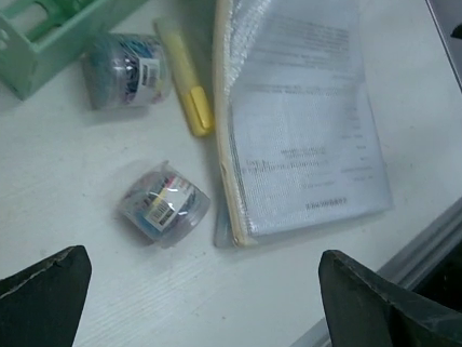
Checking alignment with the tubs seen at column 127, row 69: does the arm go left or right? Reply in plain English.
The lateral correction needed for the tubs seen at column 127, row 69 is to the left.
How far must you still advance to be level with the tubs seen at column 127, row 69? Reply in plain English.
The approach depth from the fingertips to the tubs seen at column 127, row 69 is about 21.0 cm.
